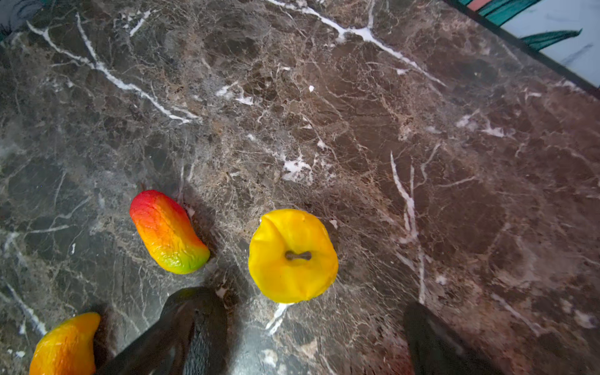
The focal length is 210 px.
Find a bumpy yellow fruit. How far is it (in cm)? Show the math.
Position in the image: (292, 261)
Edge pixels: (249, 272), (329, 239)
Size in the image = √((329 − 249)² + (272 − 239)²) = 87 px
Actual size ≈ 5.6 cm
Depth = focal length × actual size / size in the image = 210 × 5.6 / 87 = 13.5 cm
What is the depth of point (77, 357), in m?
0.175
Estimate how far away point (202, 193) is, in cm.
21.3
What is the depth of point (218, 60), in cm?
24.1
